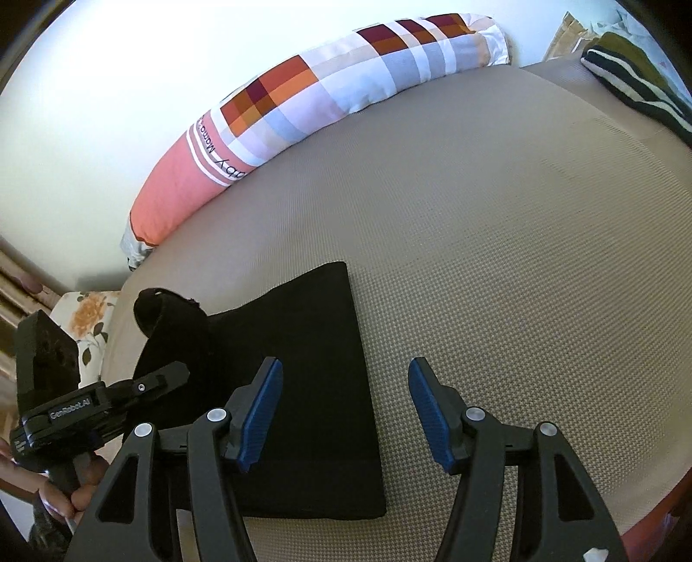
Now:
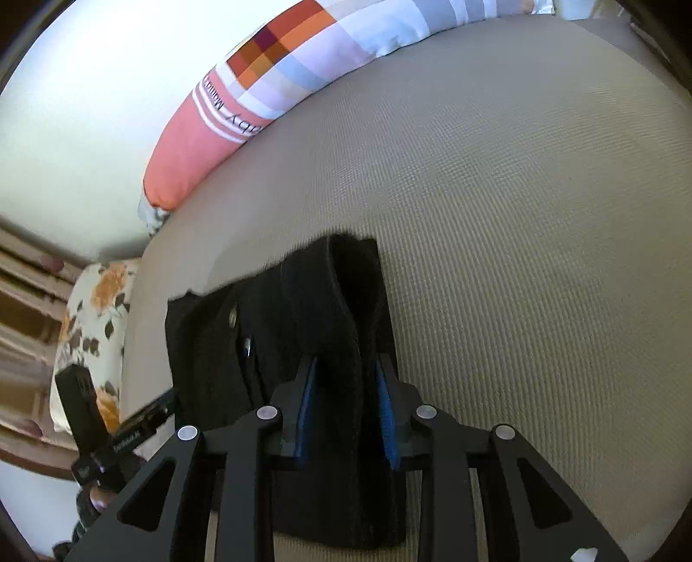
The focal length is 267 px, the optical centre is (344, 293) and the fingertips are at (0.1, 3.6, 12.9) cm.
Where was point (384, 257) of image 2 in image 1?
[352, 277]
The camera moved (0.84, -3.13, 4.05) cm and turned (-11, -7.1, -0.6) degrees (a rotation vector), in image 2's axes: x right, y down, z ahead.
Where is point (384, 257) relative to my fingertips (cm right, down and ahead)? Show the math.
Match in image 1: (352, 277)
Lens distortion: small
With the camera's turn undone = (352, 277) rotated by (11, 7.1, 0.6) degrees = (387, 224)
Parallax in y = 224 − 257 = -33 px
Pixels from centre = 224 − 293 = -69 px
Depth = (focal length × move down − pixels from centre × move ahead) ÷ parallax = (267 × (-3.13) − (-69) × 4.05) ÷ (-33) = (-835.71 − (-279.45)) ÷ (-33) = -556.26 ÷ (-33) = 16.9 cm
Right of the camera = (x − centre x) × depth ÷ focal length = (384 − 344) × 16.9 ÷ 267 = 2.5 cm
Down from the camera = (y − centre y) × depth ÷ focal length = (257 − 293) × 16.9 ÷ 267 = -2.3 cm
From the fingertips = (right, down, depth) − fingertips = (2.5, -2.3, 16.9) − (0.1, 3.6, 12.9) = (2.4, -5.9, 4.0) cm
Between the fingers? no
